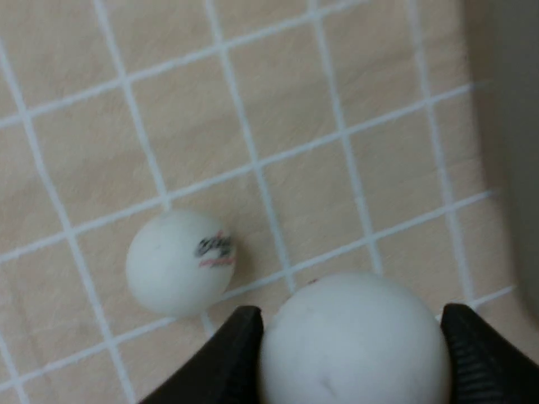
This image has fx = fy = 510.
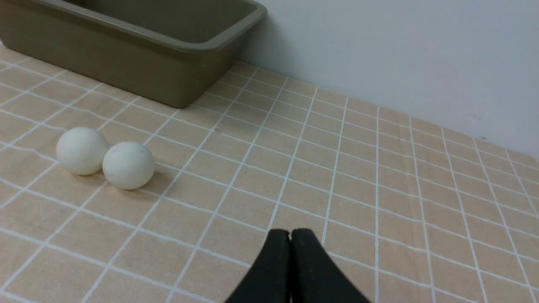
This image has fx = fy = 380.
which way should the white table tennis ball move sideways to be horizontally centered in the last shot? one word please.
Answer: right
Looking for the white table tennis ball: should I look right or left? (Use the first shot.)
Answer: left
